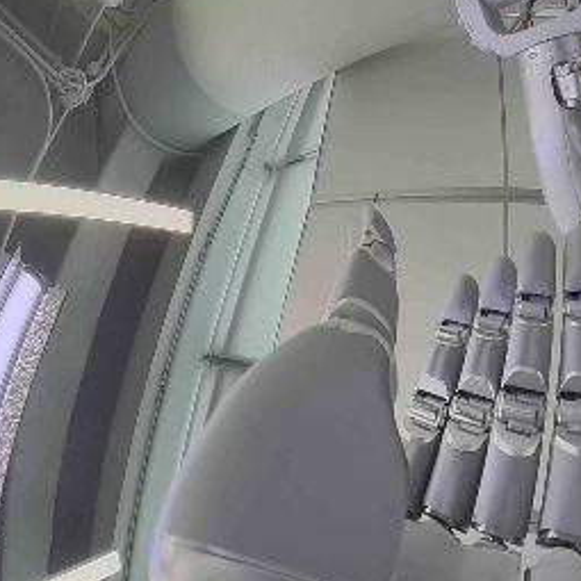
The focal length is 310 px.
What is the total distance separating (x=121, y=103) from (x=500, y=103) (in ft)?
6.449

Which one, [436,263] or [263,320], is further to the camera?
[263,320]

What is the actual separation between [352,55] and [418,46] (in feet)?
1.432

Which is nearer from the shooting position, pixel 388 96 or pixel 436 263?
pixel 436 263

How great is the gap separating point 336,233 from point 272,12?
2.753ft

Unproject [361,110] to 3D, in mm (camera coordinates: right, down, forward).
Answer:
(326, -737, 1466)

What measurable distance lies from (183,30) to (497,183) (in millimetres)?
1479

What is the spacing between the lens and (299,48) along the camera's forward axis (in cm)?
132.2

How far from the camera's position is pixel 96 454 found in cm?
148.8

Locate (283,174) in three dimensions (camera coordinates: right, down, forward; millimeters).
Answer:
(-61, -647, 2147)

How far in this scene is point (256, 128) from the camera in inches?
81.92

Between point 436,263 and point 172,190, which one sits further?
point 172,190

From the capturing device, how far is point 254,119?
2.038m

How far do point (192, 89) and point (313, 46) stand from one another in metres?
0.668

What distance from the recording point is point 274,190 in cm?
214.4

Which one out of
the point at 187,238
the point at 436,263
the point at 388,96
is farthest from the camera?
the point at 187,238

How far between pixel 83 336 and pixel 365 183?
1.593 metres

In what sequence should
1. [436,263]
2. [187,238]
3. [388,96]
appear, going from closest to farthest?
[436,263], [388,96], [187,238]

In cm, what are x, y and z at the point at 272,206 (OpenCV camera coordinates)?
(-12.9, -45.4, 210.1)

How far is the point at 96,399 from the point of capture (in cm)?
153.6

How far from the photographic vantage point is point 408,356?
0.952 meters

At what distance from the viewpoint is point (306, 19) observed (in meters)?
1.194

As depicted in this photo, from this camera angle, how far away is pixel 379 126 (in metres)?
1.364
